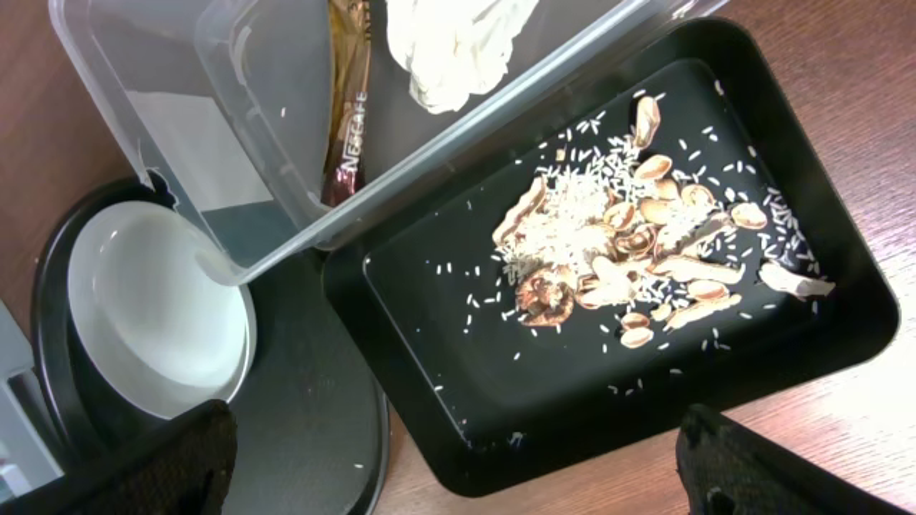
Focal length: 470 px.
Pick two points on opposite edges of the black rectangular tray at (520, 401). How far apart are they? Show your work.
Real size ≈ 28.0 cm
Edge pixels: (388, 395), (818, 160)
Size in the image = √((818 − 388)² + (395 − 160)²) = 490 px
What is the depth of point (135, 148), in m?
0.246
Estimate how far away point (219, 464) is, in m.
0.089
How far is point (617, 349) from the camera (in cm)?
29.6
